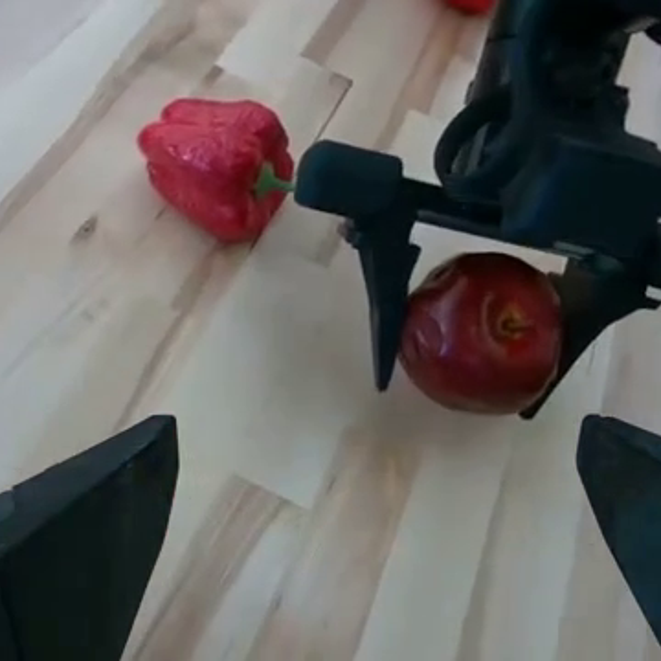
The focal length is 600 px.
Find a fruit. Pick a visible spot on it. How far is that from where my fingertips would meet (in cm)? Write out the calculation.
Where the fingertips would meet: at (383, 441), depth ~ 11.0 cm
Fruit: at (480, 340), depth ~ 23.7 cm
Ahead = object depth - fingertip depth = 23.7 - 11.0 = 12.7 cm
Right of the fingertips ~ 5.0 cm
Down from the fingertips ~ -1.8 cm
Straight-line distance = sqrt(ahead**2 + right**2 + down**2) = sqrt(12.7**2 + 5.0**2 + (-1.8)**2) = 13.8 cm
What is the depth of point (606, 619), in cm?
29.5
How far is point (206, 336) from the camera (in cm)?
31.2
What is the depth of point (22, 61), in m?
0.363
